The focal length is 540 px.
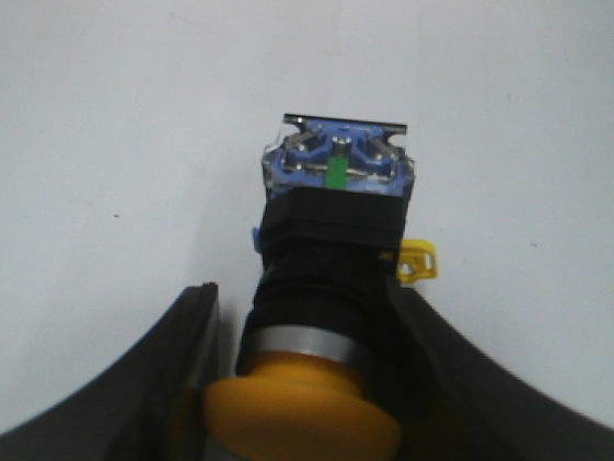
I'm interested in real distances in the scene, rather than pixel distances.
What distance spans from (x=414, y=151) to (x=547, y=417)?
0.337ft

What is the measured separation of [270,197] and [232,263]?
2.8 cm

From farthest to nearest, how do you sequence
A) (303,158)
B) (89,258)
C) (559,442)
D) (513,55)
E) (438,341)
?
(513,55)
(89,258)
(303,158)
(438,341)
(559,442)

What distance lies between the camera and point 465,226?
0.149m

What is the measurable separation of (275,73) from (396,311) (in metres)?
0.111

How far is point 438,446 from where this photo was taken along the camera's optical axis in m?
0.085

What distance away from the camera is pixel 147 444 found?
0.076m

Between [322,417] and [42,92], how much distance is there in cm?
15.6

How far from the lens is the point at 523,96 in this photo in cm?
17.4

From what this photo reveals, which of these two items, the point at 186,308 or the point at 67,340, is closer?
the point at 186,308

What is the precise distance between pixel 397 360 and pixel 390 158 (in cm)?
4.5

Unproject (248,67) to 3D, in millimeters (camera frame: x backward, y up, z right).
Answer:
(-188, 58, -21)

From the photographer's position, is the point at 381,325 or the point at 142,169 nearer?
the point at 381,325

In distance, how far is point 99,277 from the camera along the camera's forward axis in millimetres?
145

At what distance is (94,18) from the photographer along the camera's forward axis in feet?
0.683

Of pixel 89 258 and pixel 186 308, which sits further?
pixel 89 258

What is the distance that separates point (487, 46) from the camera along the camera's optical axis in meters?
0.188

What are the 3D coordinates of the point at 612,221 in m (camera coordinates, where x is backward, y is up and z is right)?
(-0.147, 0.002, 0.082)

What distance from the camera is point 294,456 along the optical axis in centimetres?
10.2

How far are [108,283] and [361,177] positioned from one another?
0.074 meters

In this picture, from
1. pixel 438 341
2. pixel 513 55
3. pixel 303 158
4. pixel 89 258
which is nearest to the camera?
pixel 438 341

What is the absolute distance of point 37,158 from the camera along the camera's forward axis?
169 mm

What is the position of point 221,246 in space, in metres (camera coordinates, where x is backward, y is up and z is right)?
(-0.148, -0.005, -0.024)
